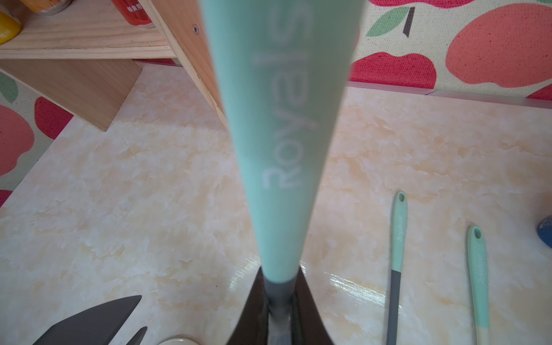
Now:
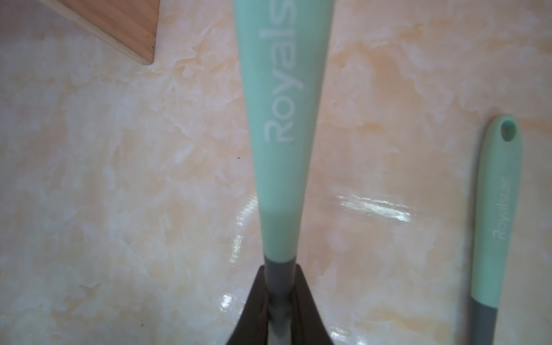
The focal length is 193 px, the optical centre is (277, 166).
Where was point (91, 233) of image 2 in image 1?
[193, 229]
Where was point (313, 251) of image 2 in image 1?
[319, 246]
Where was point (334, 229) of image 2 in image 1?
[330, 236]
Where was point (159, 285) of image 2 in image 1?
[231, 262]
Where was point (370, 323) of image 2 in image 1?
[347, 286]
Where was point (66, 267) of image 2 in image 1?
[172, 248]
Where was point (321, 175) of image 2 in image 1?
[325, 209]
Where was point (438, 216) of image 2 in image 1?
[378, 233]
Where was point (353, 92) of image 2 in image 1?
[340, 174]
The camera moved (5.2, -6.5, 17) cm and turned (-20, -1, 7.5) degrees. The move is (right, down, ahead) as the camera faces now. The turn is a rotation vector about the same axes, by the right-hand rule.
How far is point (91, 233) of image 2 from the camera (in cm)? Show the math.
Match in image 1: (193, 229)
Lens distortion: small
Corrected for the turn = (193, 229) rotated by (20, 1, -7.5) degrees = (206, 169)
Disparity in x = 206 - 91 = 115 px
Pixels from centre = 206 - 277 = -71 px
Depth = (focal length * move right - pixels from centre * move ahead) / disparity = (193 * 5.2 - (-71) * 17) / 115 = (1003.6 - (-1207)) / 115 = 2210.6 / 115 = 19.2 cm
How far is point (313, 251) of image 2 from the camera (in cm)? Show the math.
Match in image 1: (319, 246)
Lens distortion: small
Corrected for the turn = (319, 246) rotated by (20, 1, -7.5) degrees = (325, 169)
Disparity in y = 169 - 251 = -82 px
Pixels from centre = 169 - 166 = 3 px
Depth = (focal length * move down - pixels from centre * move ahead) / disparity = (193 * (-6.5) - 3 * 17) / (-82) = (-1254.5 - 51) / (-82) = -1305.5 / (-82) = 15.9 cm
